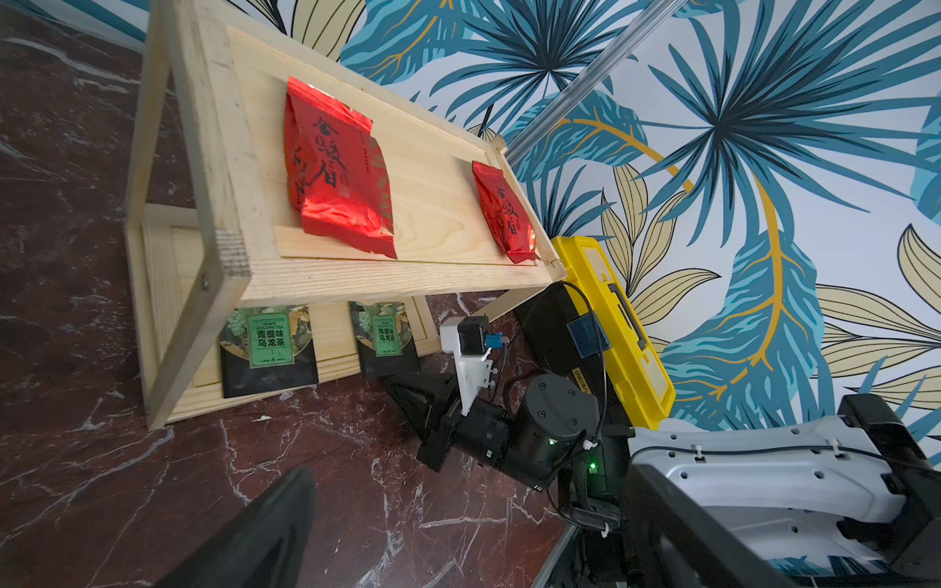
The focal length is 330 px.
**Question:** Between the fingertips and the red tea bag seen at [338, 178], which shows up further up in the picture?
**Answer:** the red tea bag seen at [338, 178]

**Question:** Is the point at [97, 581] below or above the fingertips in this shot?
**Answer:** below

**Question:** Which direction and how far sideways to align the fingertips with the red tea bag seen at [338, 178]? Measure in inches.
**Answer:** left 3 in

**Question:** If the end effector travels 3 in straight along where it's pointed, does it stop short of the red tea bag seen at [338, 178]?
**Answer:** yes

